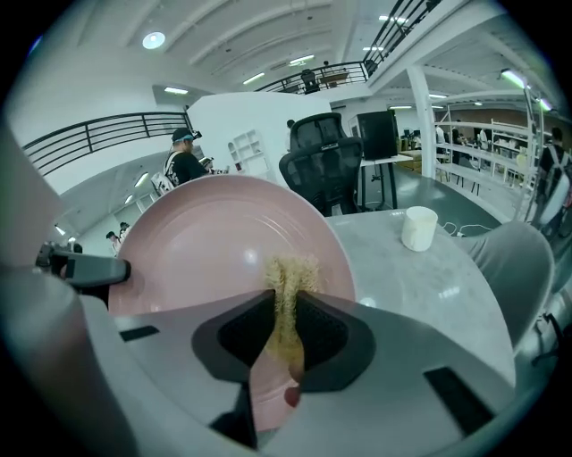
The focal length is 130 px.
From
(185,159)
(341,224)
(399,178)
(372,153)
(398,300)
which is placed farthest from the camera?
(399,178)

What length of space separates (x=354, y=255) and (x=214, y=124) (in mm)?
4498

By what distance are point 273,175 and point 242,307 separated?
3822 mm

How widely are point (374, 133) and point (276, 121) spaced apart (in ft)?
9.049

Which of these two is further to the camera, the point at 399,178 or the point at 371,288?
the point at 399,178

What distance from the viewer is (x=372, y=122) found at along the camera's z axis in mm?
974

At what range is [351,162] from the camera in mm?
698

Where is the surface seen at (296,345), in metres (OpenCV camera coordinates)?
(0.009, 0.109, 0.095)

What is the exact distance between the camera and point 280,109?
2737mm

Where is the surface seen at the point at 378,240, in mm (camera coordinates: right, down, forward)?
(282, 51, 360)

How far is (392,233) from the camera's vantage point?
36.0 cm

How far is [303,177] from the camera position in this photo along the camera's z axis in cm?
70.4

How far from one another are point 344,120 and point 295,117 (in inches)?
90.66

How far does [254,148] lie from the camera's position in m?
3.297

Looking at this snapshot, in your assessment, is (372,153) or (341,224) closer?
(341,224)

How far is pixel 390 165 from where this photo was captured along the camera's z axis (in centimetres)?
121.8

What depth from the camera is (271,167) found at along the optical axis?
3514 millimetres
